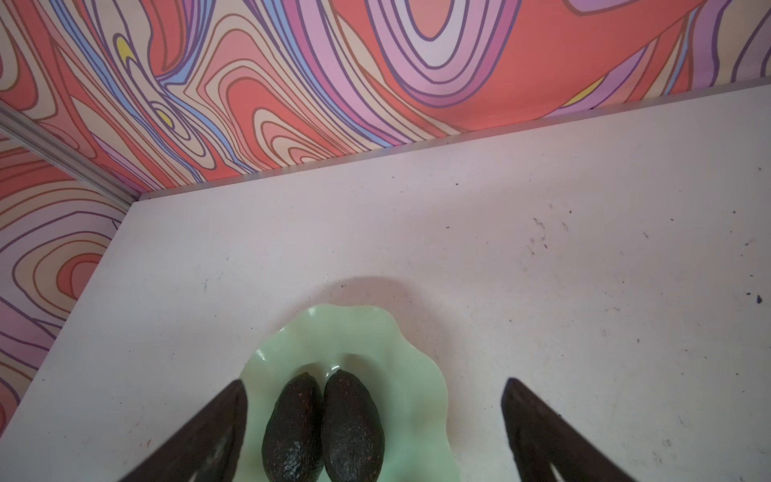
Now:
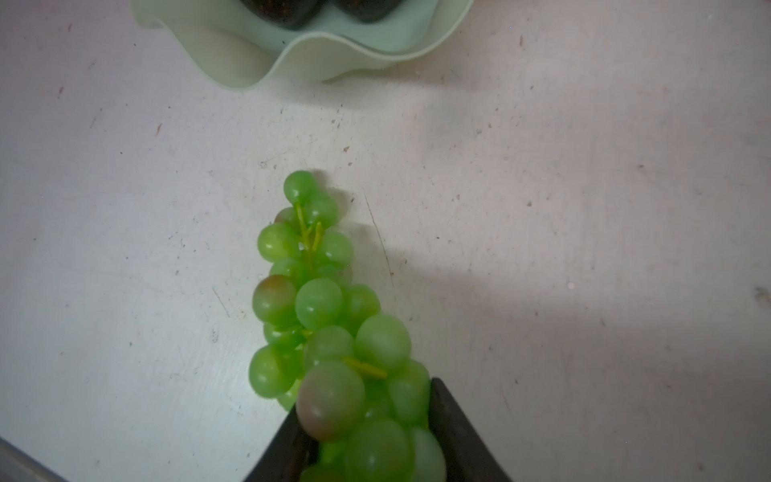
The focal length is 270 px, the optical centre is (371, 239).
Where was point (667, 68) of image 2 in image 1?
out of view
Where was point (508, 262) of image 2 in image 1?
out of view
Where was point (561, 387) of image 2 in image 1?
out of view
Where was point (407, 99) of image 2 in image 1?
out of view
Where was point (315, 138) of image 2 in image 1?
out of view
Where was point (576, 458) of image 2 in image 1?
out of view
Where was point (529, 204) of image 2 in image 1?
out of view
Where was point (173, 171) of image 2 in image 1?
out of view
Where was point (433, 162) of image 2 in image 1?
out of view
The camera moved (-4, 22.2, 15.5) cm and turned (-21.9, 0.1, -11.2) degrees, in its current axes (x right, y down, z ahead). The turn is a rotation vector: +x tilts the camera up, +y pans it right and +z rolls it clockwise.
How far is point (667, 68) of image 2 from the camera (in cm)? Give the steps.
Same point in image 1: out of view, so can't triangulate
Depth by eye ≈ 13.1 cm
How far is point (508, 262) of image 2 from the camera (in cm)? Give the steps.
Same point in image 1: out of view, so can't triangulate
Depth by eye ≈ 13.1 cm
